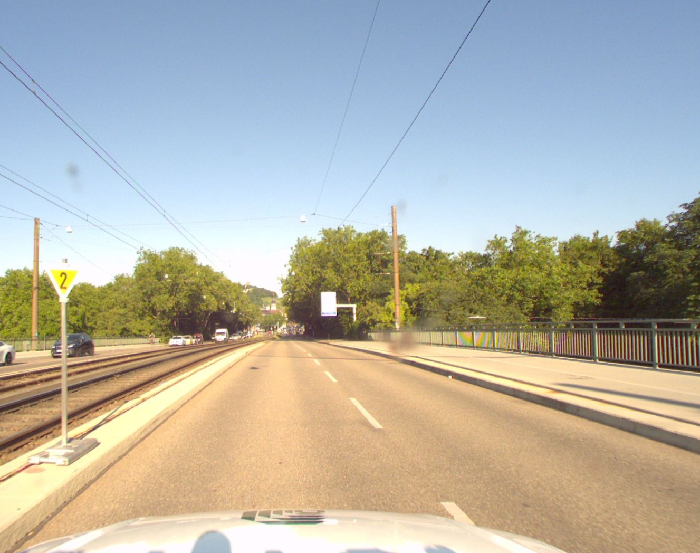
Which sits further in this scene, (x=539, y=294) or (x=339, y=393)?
(x=539, y=294)

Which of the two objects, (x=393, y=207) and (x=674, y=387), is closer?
(x=674, y=387)

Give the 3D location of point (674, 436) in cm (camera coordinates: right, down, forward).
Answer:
(378, 191, 661)

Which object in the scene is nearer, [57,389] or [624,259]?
[57,389]

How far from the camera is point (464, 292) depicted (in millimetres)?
50508

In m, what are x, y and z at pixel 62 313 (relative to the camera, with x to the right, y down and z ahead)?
(-32.50, 3.99, 53.23)

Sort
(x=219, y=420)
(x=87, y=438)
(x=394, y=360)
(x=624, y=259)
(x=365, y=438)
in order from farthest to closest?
1. (x=624, y=259)
2. (x=394, y=360)
3. (x=219, y=420)
4. (x=365, y=438)
5. (x=87, y=438)

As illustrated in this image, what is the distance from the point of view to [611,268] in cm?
5965

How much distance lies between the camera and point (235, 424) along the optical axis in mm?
7195

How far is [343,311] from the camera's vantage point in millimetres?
70707

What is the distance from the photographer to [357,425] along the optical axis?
24.1ft

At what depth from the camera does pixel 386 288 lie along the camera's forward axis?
61.2m

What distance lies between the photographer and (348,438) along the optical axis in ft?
21.4

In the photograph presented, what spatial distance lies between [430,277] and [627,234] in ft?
70.6

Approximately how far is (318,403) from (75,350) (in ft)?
94.7

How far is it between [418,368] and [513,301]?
3800 cm

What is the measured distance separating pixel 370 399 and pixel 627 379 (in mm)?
5531

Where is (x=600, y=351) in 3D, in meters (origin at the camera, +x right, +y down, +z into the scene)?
(7.18, 2.24, 16.21)

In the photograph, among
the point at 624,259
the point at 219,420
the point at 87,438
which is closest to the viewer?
the point at 87,438

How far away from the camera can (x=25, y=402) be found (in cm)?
853

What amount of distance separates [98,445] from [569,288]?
170 ft

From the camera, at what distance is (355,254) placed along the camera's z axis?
7006 centimetres

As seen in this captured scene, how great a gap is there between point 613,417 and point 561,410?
1.20 m
